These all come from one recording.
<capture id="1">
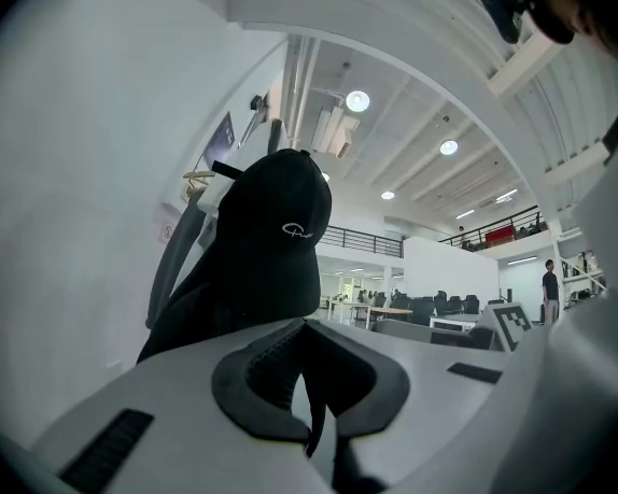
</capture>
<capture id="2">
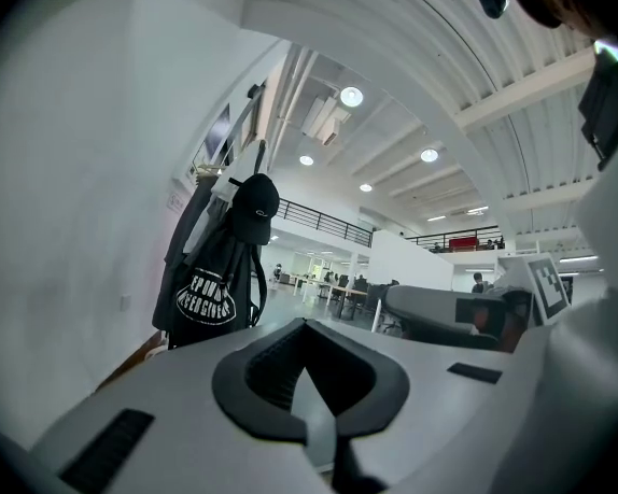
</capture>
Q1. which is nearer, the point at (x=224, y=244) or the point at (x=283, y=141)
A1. Out of the point at (x=224, y=244) and the point at (x=283, y=141), closest to the camera is the point at (x=224, y=244).

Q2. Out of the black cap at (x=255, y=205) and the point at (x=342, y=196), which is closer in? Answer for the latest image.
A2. Between the black cap at (x=255, y=205) and the point at (x=342, y=196), the one that comes first in depth is the black cap at (x=255, y=205).

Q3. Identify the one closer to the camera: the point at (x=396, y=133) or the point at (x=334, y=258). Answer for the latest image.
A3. Looking at the point at (x=396, y=133) and the point at (x=334, y=258), what sits nearer the lens is the point at (x=396, y=133).

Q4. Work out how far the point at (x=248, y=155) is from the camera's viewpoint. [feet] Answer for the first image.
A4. From the look of it, the point at (x=248, y=155) is 1.2 ft from the camera.

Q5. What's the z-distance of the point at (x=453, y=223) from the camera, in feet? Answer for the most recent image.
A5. The point at (x=453, y=223) sits 21.2 ft from the camera.

